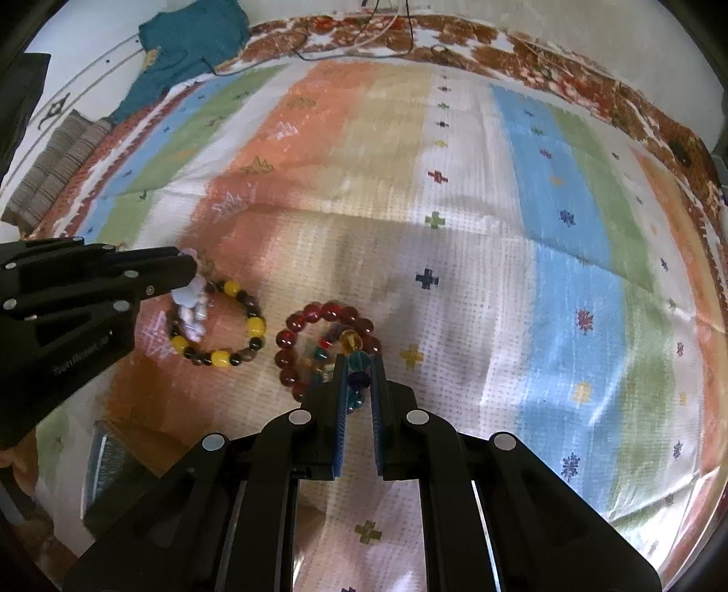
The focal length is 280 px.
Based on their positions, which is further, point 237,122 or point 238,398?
point 237,122

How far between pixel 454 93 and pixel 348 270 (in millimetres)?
349

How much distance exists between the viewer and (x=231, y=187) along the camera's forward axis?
24.9cm

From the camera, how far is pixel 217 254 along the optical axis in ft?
0.705

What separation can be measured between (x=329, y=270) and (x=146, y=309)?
0.544 feet

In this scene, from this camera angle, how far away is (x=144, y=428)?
0.151 m

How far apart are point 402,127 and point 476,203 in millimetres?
137

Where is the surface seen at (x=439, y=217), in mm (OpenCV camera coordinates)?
(63, -66, 217)

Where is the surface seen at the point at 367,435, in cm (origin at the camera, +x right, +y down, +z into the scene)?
(0.3, 8.3, 15.5)

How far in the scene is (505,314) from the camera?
0.181 meters

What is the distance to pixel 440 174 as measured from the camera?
0.792ft

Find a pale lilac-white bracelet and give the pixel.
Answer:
(191,310)

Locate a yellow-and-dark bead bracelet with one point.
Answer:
[246,328]

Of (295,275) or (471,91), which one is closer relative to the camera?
(295,275)

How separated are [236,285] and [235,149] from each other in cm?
19.6

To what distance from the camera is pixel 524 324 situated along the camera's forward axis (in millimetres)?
177

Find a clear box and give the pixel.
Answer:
[114, 474]

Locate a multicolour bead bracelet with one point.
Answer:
(348, 342)

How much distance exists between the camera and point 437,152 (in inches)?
10.11

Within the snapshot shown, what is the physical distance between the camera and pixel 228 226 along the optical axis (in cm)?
22.7

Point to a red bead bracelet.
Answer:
(296, 328)

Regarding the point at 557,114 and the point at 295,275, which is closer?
the point at 295,275
